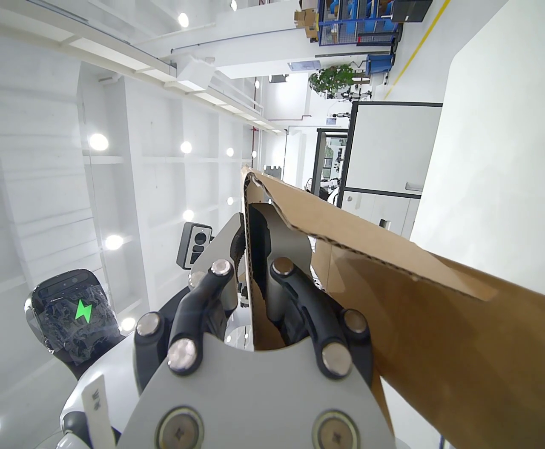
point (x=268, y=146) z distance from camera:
763.1 centimeters
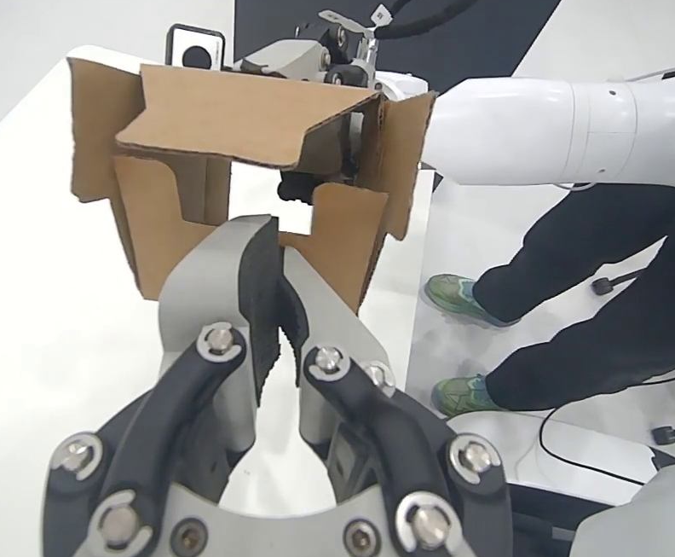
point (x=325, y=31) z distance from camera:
18.0 centimeters
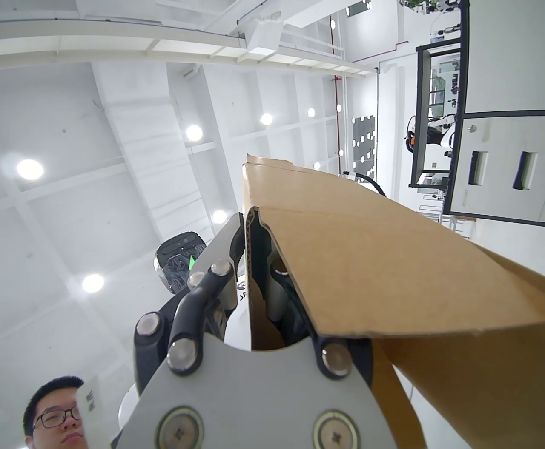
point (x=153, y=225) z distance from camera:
377.8 centimeters
